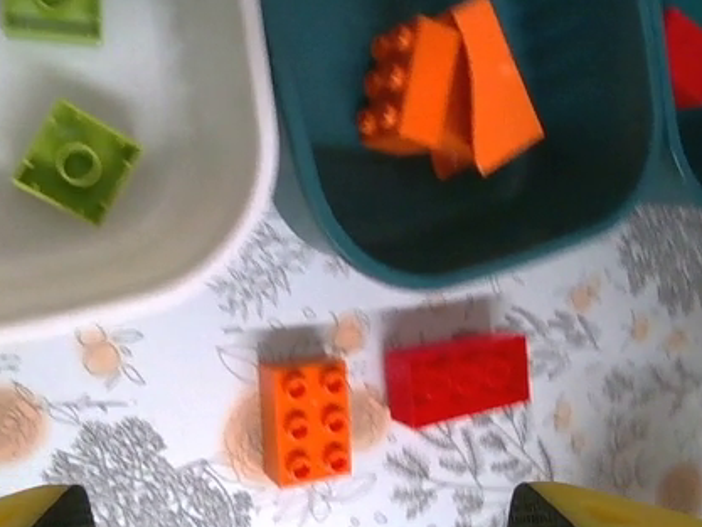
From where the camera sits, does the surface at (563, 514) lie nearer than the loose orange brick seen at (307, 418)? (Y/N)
Y.
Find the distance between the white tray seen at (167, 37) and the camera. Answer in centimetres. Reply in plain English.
Along the camera's viewing axis, the white tray seen at (167, 37) is 23.8 cm out.
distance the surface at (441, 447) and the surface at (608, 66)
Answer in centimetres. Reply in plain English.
The direct distance between the surface at (441, 447) and the surface at (608, 66) works out to 18.4 cm.
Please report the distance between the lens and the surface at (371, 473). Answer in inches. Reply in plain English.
The surface at (371, 473) is at a depth of 11.7 in.
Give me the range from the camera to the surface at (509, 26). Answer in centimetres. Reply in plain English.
Along the camera's viewing axis, the surface at (509, 26) is 31.5 cm out.
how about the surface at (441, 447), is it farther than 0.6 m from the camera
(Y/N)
N.
